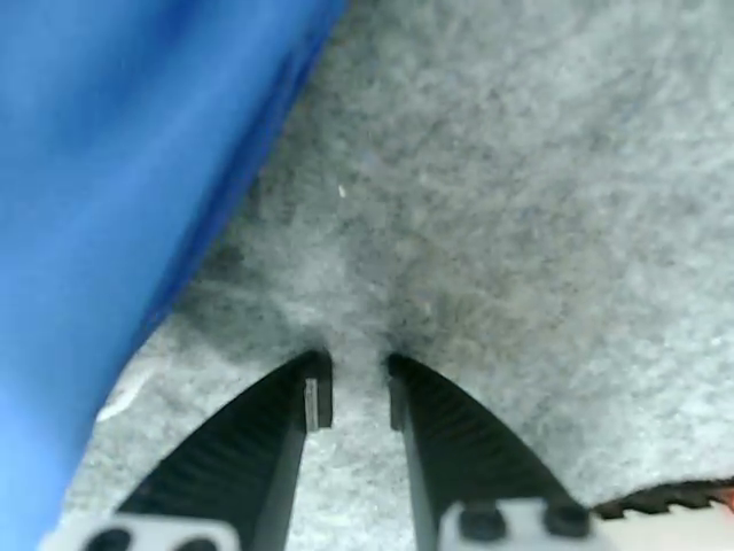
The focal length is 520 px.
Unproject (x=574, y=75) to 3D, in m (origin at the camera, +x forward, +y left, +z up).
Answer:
(0.111, -0.046, 0.042)

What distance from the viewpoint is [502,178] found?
0.399ft

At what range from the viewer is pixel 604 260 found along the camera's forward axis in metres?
0.130

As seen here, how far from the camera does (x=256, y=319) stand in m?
0.138

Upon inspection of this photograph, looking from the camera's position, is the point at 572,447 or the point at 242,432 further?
the point at 572,447

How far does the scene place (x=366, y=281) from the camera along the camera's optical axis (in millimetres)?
133

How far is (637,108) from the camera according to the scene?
11.4cm

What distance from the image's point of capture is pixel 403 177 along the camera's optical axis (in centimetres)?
12.1

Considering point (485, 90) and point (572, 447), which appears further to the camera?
point (572, 447)

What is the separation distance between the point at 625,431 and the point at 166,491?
129 millimetres

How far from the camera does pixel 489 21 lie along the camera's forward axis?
0.106 meters

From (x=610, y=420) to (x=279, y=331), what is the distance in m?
0.099

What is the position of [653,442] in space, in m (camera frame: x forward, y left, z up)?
(0.155, -0.088, -0.051)

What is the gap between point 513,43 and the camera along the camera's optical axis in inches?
4.27

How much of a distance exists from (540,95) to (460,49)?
2.0 centimetres

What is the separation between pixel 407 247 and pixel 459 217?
0.014 meters

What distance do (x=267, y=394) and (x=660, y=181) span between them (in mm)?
102

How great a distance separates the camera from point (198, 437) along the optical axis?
0.099m

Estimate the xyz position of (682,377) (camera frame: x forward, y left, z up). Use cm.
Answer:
(14.5, -9.0, -2.9)

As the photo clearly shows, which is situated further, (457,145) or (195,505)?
(457,145)
